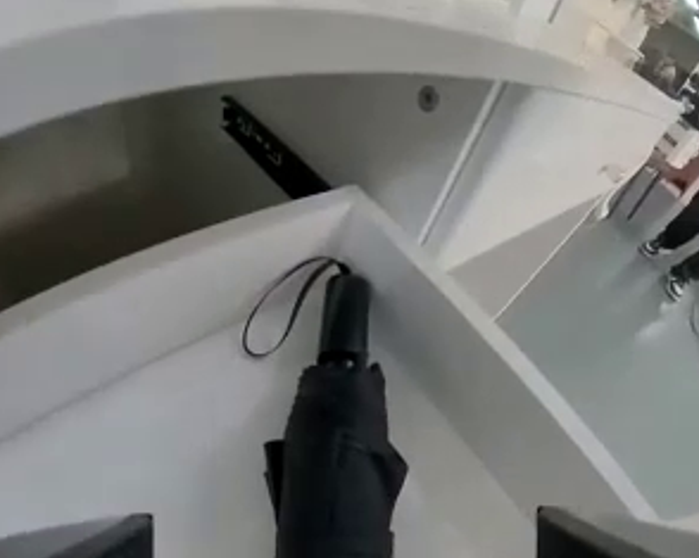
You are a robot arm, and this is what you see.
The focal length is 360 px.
I'd like to know the distance between the spot at (381,155) and the spot at (322,188).
[A] 0.037 metres
[B] 0.076 metres
-> B
Of the spot at (357,22) and the spot at (193,473), which has the smaller depth?
[A] the spot at (357,22)
[B] the spot at (193,473)
-> A
am i right that the spot at (502,440) is further from camera than the spot at (341,136)
[A] No
[B] Yes
-> A
Out of the spot at (117,335) and the spot at (322,188), which one is the farther away?
[A] the spot at (117,335)
[B] the spot at (322,188)
-> B
Estimate the distance between the camera and the spot at (381,155).
[A] 0.245 metres
[B] 0.124 metres
-> A
